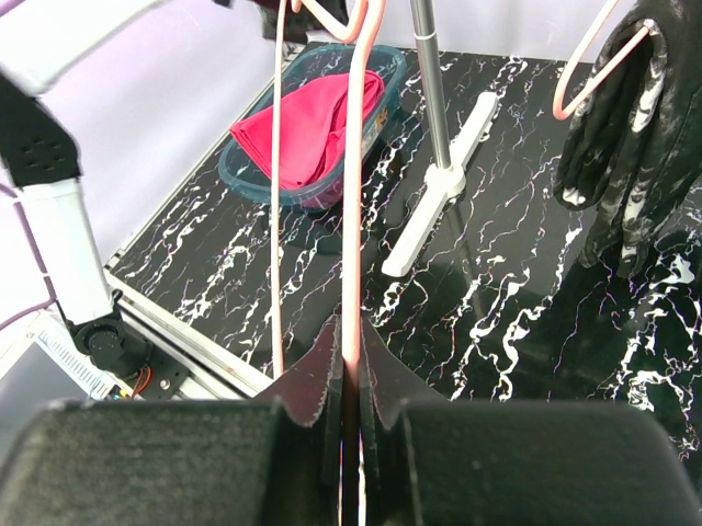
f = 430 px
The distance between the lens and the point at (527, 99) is 71.9 cm.
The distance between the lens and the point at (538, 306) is 53.1 cm.
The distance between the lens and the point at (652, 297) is 49.5 cm.
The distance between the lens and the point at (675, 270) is 50.4 cm.
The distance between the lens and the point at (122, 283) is 78.7 cm.
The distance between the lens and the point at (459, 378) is 51.6 cm.
